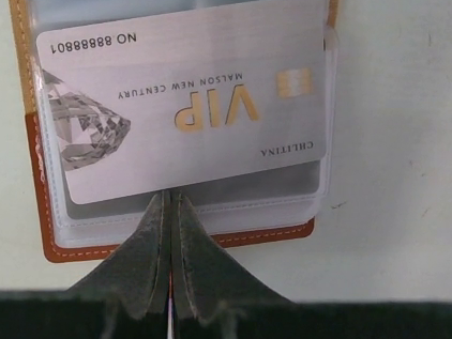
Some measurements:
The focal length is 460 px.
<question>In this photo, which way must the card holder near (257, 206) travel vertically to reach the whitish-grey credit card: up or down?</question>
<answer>up</answer>
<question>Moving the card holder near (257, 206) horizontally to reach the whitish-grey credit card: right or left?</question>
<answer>left</answer>
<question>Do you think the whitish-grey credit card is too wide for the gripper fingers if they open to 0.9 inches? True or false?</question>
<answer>True</answer>
